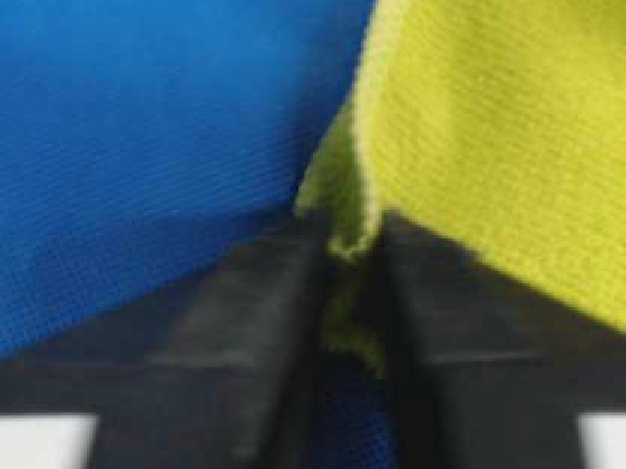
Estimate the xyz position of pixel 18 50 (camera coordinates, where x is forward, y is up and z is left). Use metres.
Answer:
(0.139, 0.027, 0.043)

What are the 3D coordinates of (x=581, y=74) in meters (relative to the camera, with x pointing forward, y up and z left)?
(0.161, 0.027, -0.046)

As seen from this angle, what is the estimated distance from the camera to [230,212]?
0.137 m

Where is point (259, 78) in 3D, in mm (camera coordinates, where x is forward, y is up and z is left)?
(142, 23, 8)

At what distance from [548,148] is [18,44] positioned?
0.085 m

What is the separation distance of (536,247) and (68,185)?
7.4cm

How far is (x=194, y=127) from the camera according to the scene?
138 millimetres

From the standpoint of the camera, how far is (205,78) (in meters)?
0.141

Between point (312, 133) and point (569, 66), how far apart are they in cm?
4.6

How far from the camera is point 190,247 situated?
0.434 ft

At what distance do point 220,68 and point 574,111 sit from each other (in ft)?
0.198

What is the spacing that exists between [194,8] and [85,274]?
0.044 meters

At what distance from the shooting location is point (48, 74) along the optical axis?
0.139m

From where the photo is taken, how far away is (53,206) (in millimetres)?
134

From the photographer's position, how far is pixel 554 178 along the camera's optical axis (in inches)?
6.21

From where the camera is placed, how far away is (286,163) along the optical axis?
14.8cm

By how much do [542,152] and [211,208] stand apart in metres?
0.059

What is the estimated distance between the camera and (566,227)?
0.156m
